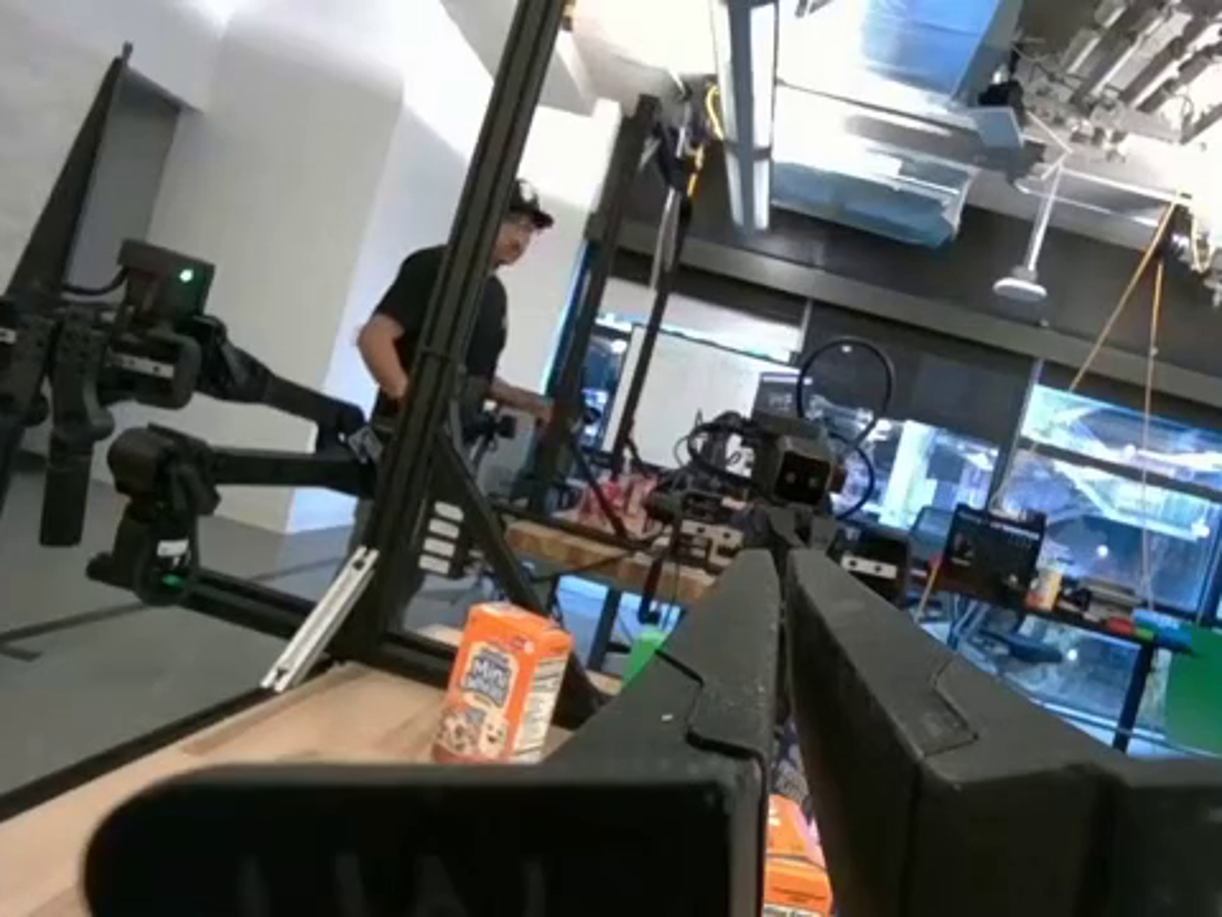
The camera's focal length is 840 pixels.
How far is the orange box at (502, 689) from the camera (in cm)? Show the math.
Real span ≈ 8.2 cm
Edge pixels: (450, 675), (553, 704)
Span in pixels = √((553 - 450)² + (704 - 675)²) = 107 px
Distance from the camera = focal length × real span / span in pixels = 840 × 8.2 / 107 = 64.4 cm
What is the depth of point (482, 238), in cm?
79.0
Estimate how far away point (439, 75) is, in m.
3.82
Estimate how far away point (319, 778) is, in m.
0.04
